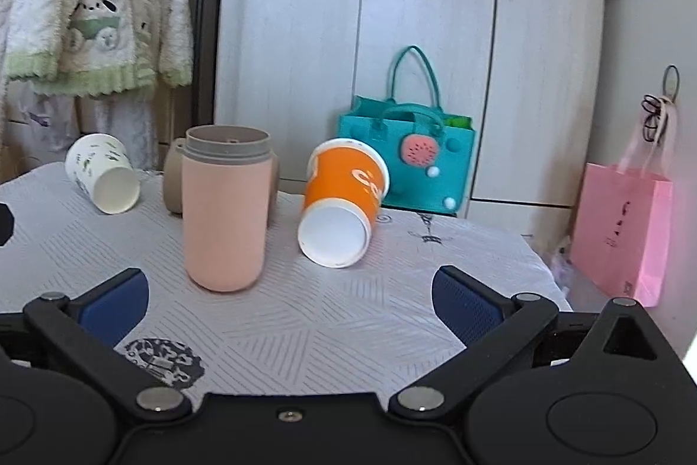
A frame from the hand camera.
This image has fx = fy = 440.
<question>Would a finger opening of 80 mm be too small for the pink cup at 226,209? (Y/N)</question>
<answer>N</answer>
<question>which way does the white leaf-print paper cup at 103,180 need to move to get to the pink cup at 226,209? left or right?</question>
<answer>right</answer>
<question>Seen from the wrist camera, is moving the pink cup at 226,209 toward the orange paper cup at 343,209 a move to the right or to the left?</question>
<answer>right</answer>
